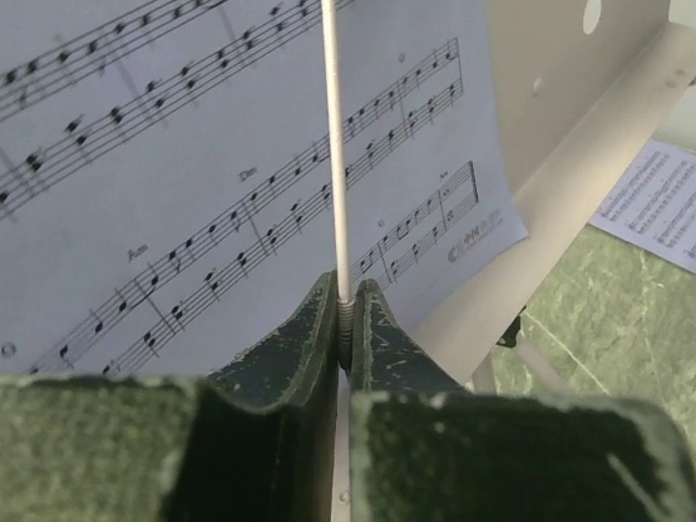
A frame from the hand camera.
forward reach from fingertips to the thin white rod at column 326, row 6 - 1.6 inches
